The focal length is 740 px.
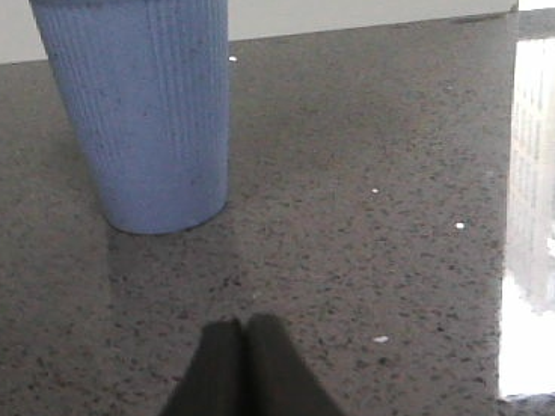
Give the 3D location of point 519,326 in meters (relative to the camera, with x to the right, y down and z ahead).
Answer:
(0.078, 0.038, 0.245)

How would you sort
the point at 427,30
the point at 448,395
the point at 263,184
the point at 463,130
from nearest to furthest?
1. the point at 448,395
2. the point at 263,184
3. the point at 463,130
4. the point at 427,30

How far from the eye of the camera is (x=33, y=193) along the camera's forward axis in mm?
360

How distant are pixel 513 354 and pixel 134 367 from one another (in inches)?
4.65

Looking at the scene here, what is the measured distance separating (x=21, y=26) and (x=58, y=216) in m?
0.28

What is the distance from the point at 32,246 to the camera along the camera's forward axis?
0.31m

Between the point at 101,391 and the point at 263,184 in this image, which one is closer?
the point at 101,391

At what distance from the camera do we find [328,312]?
0.26 metres

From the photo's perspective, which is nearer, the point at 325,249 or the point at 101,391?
the point at 101,391

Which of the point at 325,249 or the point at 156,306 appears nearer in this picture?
the point at 156,306

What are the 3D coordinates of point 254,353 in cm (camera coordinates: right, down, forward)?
(-0.3, 1.9, 10.0)

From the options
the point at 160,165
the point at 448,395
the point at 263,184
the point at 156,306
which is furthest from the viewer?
the point at 263,184

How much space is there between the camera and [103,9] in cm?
25.4

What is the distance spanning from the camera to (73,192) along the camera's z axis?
0.36m

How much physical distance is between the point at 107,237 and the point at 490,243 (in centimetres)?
15.7

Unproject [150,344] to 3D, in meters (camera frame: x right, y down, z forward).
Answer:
(-0.043, 0.046, 0.249)

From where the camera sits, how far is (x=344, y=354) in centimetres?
23.8

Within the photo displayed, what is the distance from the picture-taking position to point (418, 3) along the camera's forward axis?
1.860 feet

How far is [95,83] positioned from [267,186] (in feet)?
0.34

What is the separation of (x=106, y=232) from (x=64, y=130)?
5.55 inches

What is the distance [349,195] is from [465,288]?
8.3 cm

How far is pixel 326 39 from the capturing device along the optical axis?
1.794ft

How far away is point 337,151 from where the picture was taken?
378 millimetres
